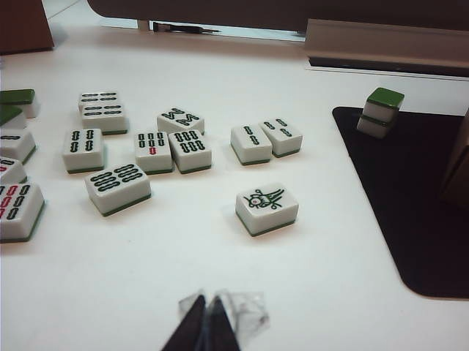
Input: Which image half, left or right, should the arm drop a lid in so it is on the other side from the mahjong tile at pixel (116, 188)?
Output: right
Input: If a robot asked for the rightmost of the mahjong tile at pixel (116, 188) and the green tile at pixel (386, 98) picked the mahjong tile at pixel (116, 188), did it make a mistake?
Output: yes
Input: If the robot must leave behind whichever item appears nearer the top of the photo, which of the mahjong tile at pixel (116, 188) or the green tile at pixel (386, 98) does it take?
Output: the mahjong tile
